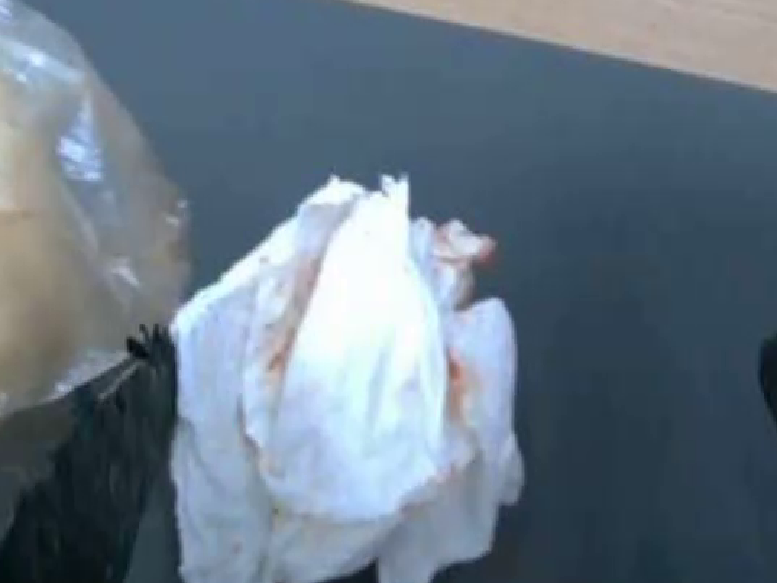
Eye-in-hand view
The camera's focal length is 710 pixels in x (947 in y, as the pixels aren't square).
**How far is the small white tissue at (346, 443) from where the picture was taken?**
104 mm

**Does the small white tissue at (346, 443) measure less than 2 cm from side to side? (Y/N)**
N

